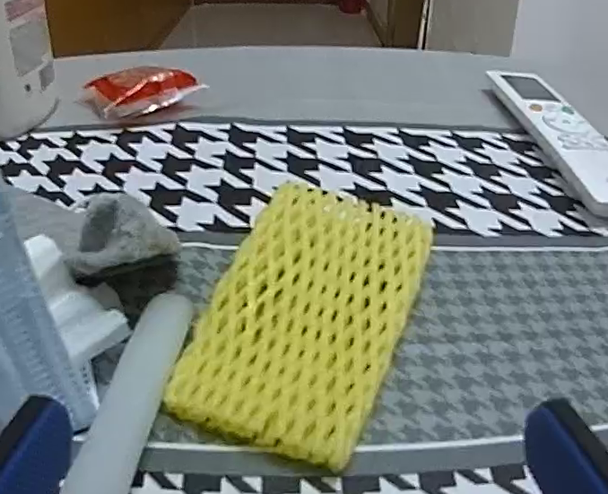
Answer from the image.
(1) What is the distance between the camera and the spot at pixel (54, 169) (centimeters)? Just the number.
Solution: 30.8
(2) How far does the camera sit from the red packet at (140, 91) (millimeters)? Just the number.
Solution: 343
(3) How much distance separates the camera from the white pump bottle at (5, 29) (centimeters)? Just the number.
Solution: 29.8
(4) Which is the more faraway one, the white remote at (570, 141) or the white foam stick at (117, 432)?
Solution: white remote
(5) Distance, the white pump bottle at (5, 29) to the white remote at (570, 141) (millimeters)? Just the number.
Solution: 366
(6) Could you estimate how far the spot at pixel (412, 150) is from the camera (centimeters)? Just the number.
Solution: 32.9
